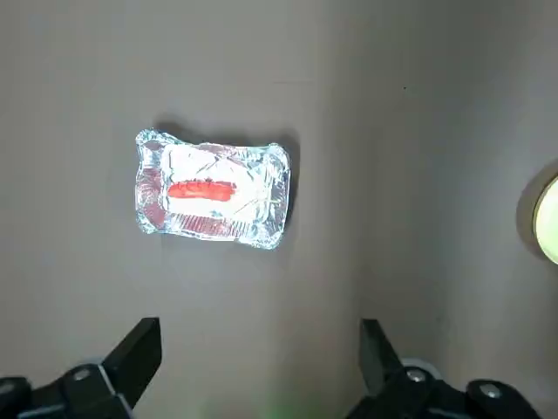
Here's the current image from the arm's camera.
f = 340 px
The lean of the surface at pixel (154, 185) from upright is 33 degrees.
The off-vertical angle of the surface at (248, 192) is 87 degrees.
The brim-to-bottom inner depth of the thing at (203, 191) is 1.4 inches.
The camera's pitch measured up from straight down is 13 degrees.
